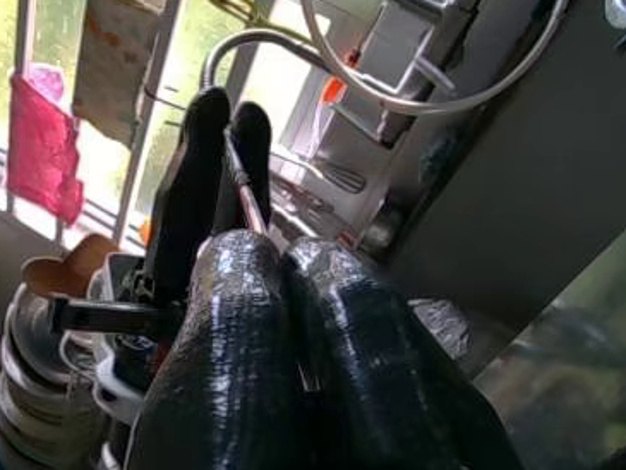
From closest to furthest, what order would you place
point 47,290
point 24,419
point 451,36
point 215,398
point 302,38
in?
point 215,398 → point 451,36 → point 302,38 → point 47,290 → point 24,419

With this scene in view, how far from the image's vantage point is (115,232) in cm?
102.8

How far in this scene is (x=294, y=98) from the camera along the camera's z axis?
2.734 ft

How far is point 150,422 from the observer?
0.06m

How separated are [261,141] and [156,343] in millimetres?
85

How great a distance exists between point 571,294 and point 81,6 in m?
0.82

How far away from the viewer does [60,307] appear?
238 millimetres

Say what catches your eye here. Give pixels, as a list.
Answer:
- utensil (242, 180)

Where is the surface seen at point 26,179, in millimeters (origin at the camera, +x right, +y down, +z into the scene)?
(-454, -88, 1031)

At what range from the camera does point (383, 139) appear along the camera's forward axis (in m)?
0.69

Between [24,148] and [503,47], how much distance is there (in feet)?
2.31

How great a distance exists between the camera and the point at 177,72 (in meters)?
0.84

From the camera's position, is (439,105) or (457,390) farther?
(439,105)

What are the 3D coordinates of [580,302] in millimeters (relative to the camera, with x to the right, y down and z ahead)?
(75, 19, 207)

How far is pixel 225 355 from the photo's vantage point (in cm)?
6.6

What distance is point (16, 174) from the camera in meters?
1.03

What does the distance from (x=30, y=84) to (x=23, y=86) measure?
0.01m

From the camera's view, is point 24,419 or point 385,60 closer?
point 385,60
